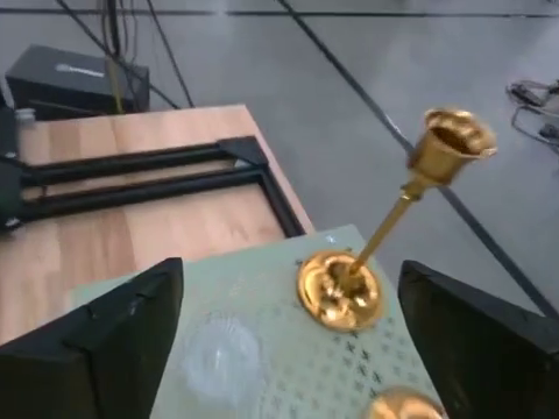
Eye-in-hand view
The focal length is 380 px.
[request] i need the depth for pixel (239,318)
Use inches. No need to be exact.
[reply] 10 inches
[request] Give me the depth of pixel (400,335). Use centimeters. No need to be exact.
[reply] 28 centimeters
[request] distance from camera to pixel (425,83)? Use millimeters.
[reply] 2699 millimeters
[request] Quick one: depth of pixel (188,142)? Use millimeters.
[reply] 566 millimeters
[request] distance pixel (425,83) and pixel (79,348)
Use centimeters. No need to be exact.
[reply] 298 centimeters
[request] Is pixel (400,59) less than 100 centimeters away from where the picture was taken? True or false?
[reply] false
